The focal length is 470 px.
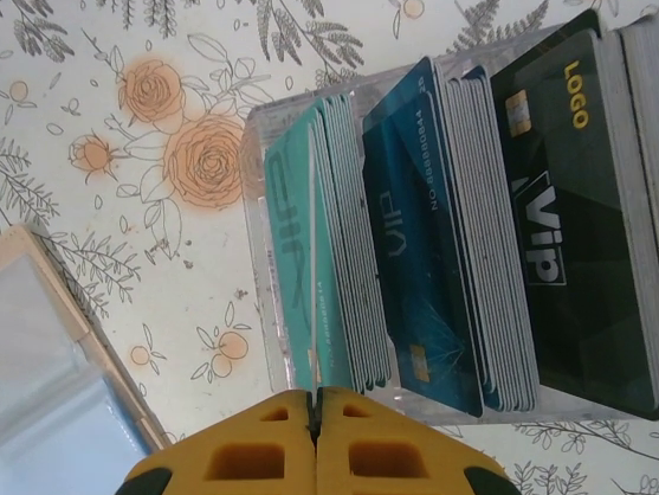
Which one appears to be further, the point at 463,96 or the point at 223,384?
the point at 223,384

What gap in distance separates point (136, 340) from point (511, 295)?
15.6 centimetres

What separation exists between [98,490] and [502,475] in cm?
19.9

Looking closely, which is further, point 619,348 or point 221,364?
point 221,364

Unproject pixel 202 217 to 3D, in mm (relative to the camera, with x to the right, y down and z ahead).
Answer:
(-54, -13, 196)

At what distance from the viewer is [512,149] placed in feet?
0.427

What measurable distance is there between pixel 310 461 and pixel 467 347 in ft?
0.219

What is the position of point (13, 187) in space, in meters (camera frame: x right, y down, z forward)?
(-0.145, -0.027, 0.206)

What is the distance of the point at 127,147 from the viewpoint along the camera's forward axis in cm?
20.1

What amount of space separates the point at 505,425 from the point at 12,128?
0.814 ft

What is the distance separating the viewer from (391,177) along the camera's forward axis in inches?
5.49

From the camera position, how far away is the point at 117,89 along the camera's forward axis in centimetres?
20.1

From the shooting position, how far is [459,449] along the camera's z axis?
0.225ft

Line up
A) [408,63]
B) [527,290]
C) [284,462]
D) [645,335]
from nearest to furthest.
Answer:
[284,462] < [645,335] < [527,290] < [408,63]

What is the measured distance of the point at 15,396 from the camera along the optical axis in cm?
20.1

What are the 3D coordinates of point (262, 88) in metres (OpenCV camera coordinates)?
(-0.028, -0.067, 0.194)

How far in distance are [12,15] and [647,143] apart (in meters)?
0.254

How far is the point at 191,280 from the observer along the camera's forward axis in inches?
7.75

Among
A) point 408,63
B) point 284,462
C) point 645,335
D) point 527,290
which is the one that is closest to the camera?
point 284,462

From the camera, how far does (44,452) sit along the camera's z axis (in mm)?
201

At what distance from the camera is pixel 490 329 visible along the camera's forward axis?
11.8 cm

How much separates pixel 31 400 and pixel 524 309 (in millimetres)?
206

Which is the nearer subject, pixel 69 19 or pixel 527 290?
pixel 527 290
